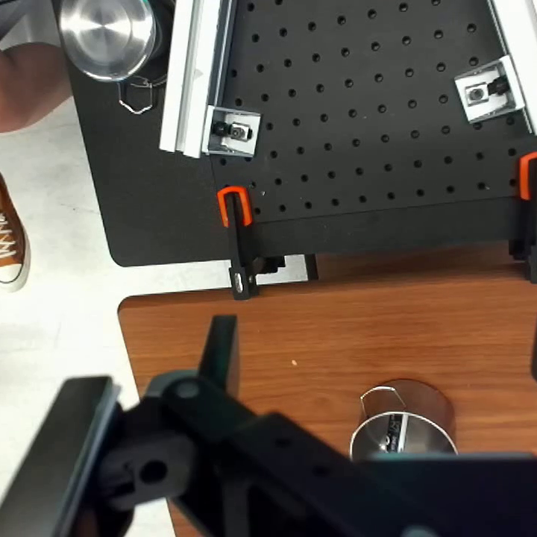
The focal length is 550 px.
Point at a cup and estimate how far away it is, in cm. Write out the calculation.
Pixel: (428, 399)
Edge pixels: (358, 421), (454, 413)
Size in the image = sqrt((454 - 358)^2 + (421 - 413)^2) = 96 px
Real size ≈ 9.3 cm
Depth = focal length * real size / size in the image = 550 * 9.3 / 96 = 53.3 cm
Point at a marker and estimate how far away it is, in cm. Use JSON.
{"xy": [394, 432], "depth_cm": 47.3}
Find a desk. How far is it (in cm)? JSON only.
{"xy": [294, 328], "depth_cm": 55.2}
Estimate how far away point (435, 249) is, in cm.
54.8
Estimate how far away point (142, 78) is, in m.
0.53
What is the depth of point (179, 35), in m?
0.47
